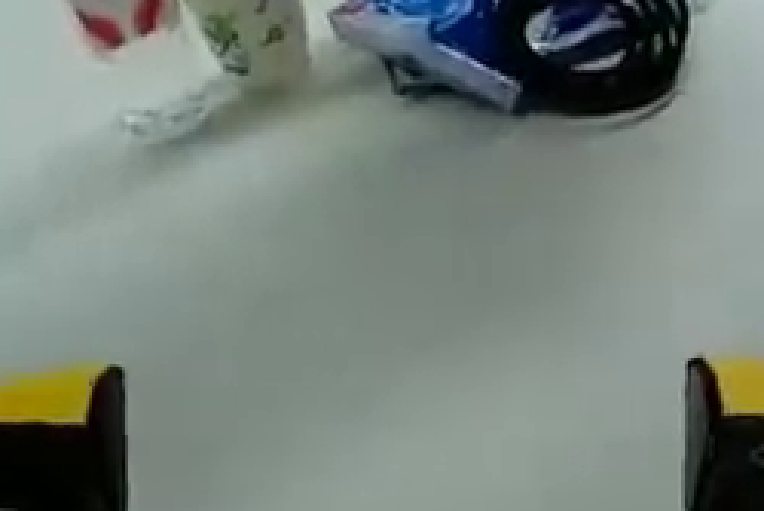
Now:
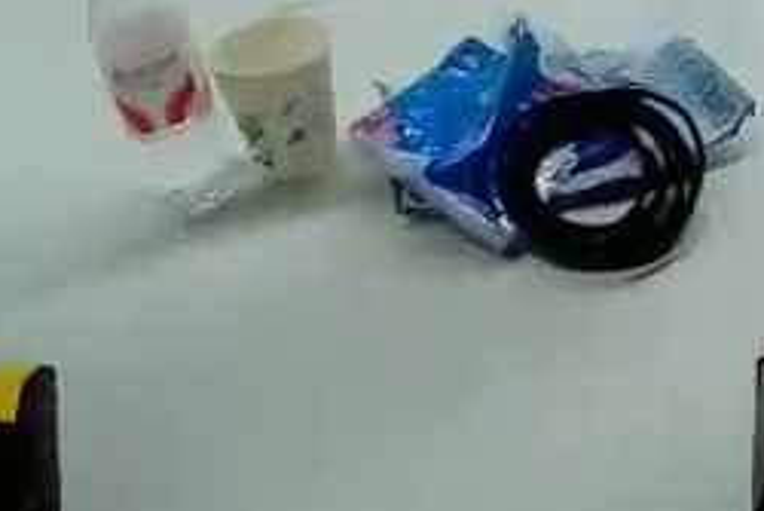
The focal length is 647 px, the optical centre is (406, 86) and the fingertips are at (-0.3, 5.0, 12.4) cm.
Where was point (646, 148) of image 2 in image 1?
[623, 4]
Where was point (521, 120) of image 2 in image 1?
out of view
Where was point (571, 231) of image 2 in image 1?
[577, 78]
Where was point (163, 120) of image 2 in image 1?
[132, 30]
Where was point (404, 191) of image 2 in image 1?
[398, 68]
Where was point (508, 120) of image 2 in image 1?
out of view
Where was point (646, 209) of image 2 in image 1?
[639, 54]
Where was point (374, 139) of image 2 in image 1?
[359, 19]
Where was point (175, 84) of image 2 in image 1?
out of view
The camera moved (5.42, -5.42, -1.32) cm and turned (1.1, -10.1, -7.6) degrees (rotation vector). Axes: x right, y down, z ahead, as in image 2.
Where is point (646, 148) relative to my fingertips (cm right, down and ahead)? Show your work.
Match in image 1: (623, 4)
Lens distortion: small
Corrected for the turn = (623, 4) rotated by (-1.1, 10.1, 7.6) degrees = (768, 50)
Disparity in x = 768 - 646 = 122 px
Pixels from centre = 768 - 406 = 362 px
Depth = (focal length · move right - pixels from centre · move ahead) / disparity = (647 · 5.42 - 362 · (-1.32)) / 122 = (3506.74 - (-477.84)) / 122 = 3984.58 / 122 = 32.7 cm
Right of the camera ≈ 12.8 cm
Down from the camera ≈ 3.3 cm
From the fingertips = (right, down, depth) - fingertips = (12.8, 3.3, 32.7) - (-0.3, 5.0, 12.4) = (13.1, -1.7, 20.3) cm
Between the fingers? no
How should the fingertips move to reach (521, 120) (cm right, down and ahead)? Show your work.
Match in image 1: out of view, so can't triangulate
Estimated depth ≈ 34.5 cm
Right of the camera = (x - centre x) · depth / focal length = (521 - 406) · 34.5 / 647 = 6.1 cm
Down from the camera = (y - centre y) · depth / focal length = (120 - 86) · 34.5 / 647 = 1.8 cm
From the fingertips = (right, down, depth) - fingertips = (6.1, 1.8, 34.5) - (-0.3, 5.0, 12.4) = (6.4, -3.2, 22.1) cm
Between the fingers? no
